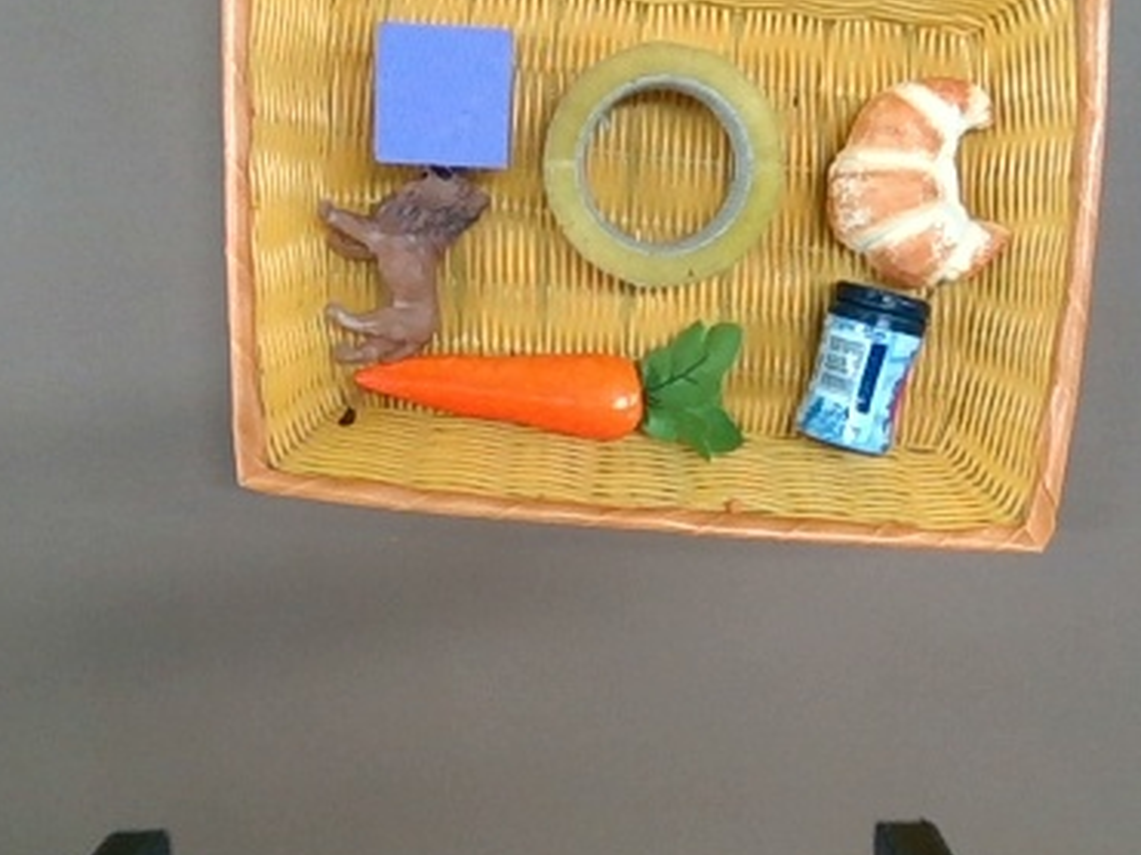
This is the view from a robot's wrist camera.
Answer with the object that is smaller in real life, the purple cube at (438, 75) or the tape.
purple cube
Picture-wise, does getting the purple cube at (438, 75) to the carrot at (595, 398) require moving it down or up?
down
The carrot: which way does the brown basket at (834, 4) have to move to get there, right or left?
left
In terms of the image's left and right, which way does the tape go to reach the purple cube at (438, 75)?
left
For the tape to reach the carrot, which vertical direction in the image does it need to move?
down
